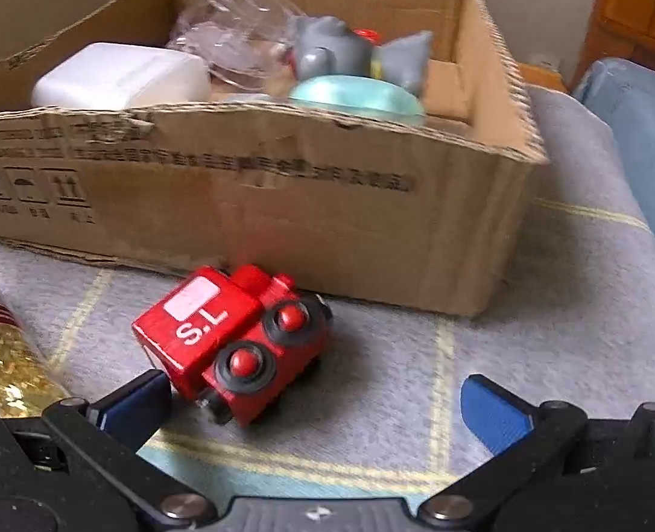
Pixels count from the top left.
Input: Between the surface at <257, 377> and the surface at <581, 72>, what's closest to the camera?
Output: The surface at <257, 377>, it seems.
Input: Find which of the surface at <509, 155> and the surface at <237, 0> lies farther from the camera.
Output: The surface at <237, 0> is farther.
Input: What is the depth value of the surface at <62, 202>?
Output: About 156 mm from the camera.
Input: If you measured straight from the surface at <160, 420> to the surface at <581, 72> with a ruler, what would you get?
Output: roughly 1096 mm
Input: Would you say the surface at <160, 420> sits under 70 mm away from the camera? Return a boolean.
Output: False
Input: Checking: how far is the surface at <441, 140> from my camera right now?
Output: 112 mm.
